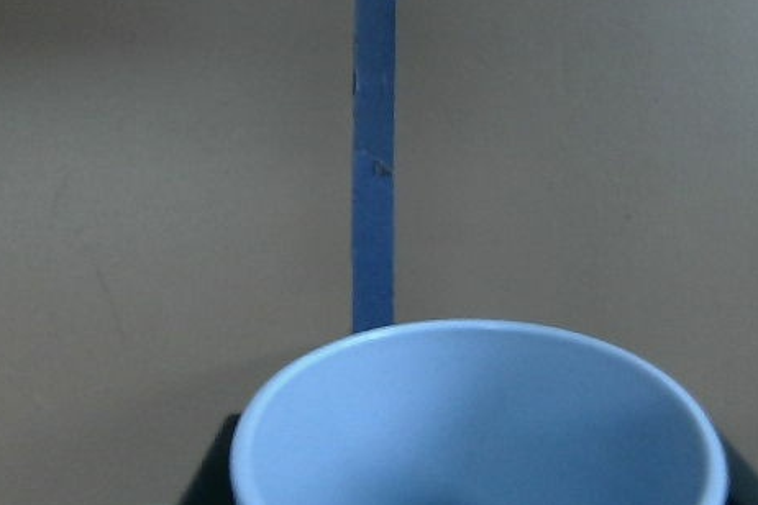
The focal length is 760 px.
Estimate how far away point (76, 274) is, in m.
0.177
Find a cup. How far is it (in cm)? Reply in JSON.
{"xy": [448, 435], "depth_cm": 15.3}
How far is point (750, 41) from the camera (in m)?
0.200
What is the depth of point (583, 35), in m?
0.195
